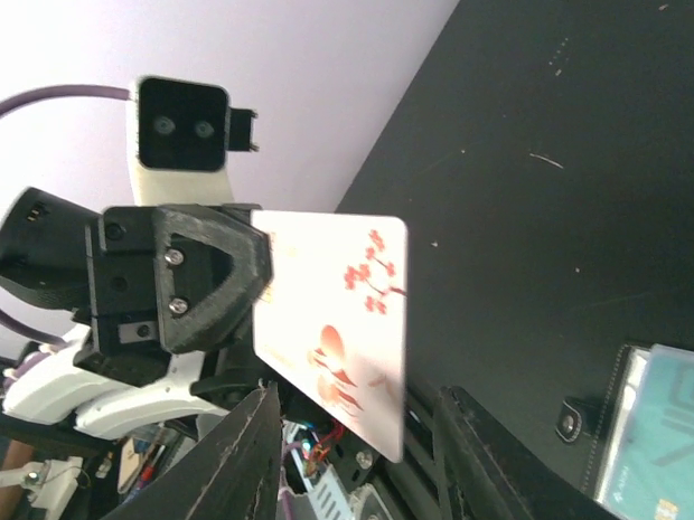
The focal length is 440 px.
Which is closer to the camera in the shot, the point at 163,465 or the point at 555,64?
the point at 555,64

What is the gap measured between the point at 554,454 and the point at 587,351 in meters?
0.068

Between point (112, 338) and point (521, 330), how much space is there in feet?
0.891

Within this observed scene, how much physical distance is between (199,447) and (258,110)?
64.0cm

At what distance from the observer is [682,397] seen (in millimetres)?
226

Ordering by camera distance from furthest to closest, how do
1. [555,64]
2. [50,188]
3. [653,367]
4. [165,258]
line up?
[50,188] → [555,64] → [653,367] → [165,258]

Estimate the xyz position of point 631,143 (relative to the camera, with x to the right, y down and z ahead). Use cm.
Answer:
(21.1, -8.6, 32.1)

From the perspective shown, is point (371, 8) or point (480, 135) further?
point (371, 8)

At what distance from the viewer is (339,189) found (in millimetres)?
733

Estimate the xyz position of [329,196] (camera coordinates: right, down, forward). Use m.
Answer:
(-0.029, -0.106, 0.729)

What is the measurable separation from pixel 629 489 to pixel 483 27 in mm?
534

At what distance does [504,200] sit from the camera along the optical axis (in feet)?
1.308

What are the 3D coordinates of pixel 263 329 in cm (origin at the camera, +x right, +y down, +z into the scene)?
(-2.9, 2.4, 15.3)

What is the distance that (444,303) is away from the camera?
403mm

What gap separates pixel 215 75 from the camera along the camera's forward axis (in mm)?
608

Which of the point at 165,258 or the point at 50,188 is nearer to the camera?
the point at 165,258

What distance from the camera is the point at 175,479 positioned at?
57mm

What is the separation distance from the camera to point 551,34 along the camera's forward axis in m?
0.446

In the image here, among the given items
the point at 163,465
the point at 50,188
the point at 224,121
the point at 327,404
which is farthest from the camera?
the point at 163,465

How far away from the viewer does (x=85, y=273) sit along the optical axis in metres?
0.245

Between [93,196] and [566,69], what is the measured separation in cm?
59.1

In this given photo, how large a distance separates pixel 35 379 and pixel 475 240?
1.392 feet

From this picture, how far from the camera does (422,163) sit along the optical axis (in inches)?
20.95
